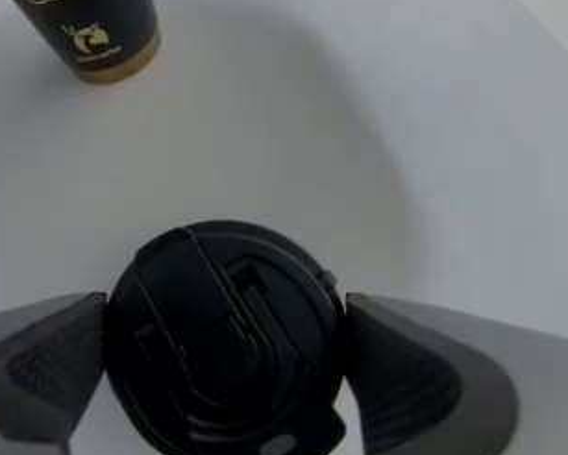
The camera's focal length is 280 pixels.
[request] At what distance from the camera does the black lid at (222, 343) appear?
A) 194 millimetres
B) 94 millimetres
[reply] B
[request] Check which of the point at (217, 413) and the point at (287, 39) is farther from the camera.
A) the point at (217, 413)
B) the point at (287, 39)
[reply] B
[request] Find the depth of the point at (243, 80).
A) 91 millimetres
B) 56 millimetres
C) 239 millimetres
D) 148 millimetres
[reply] D
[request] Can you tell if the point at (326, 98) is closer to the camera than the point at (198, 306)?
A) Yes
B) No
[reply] B
